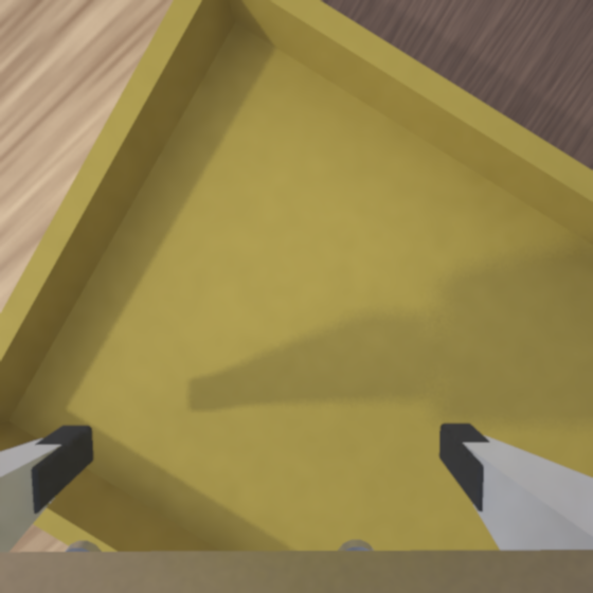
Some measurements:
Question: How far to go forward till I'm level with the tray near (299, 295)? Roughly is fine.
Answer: approx. 3cm

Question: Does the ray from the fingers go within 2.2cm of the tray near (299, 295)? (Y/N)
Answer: N

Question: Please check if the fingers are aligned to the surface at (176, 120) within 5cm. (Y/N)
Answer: N

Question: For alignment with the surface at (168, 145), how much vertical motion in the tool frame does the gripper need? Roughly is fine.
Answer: up 10cm

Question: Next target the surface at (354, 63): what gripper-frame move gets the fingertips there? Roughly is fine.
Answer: right 3cm, up 11cm, forward 1cm

